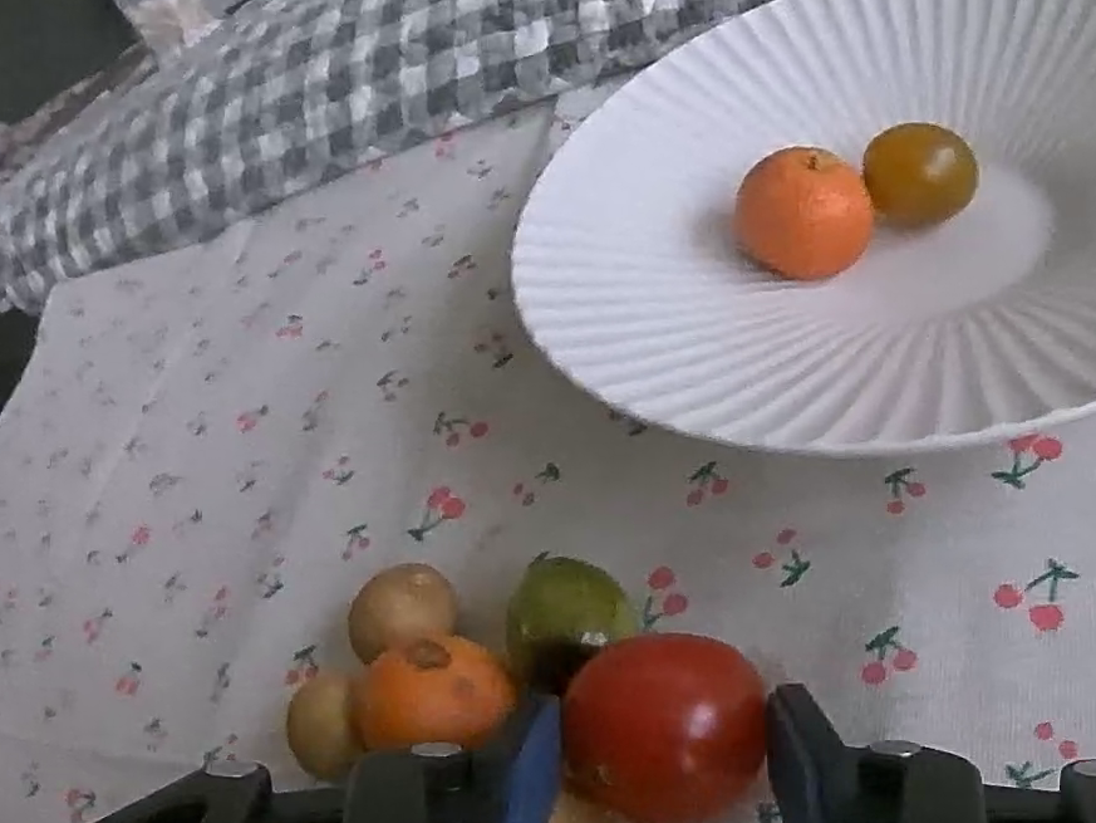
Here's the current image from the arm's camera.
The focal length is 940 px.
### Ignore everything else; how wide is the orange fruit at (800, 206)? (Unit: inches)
About 1.4 in

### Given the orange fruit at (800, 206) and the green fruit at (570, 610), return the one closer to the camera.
The green fruit

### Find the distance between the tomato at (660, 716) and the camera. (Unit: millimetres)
About 134 mm

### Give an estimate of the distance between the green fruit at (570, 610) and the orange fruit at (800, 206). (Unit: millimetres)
About 117 mm

